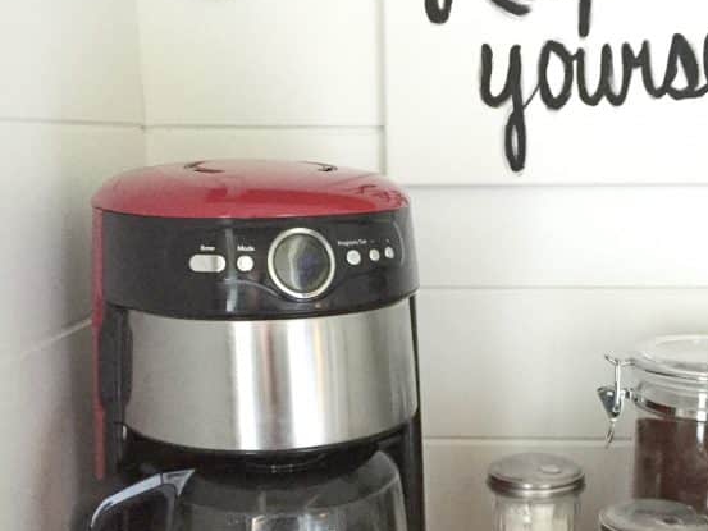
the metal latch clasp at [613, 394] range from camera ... 1.078 meters
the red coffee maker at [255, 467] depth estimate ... 0.931 meters
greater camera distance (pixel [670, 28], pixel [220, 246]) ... pixel [670, 28]
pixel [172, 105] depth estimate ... 1.147 meters
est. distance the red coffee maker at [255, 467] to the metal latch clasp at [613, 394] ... 0.274 meters
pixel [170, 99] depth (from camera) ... 1.146 meters
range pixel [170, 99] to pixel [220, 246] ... 0.306 meters
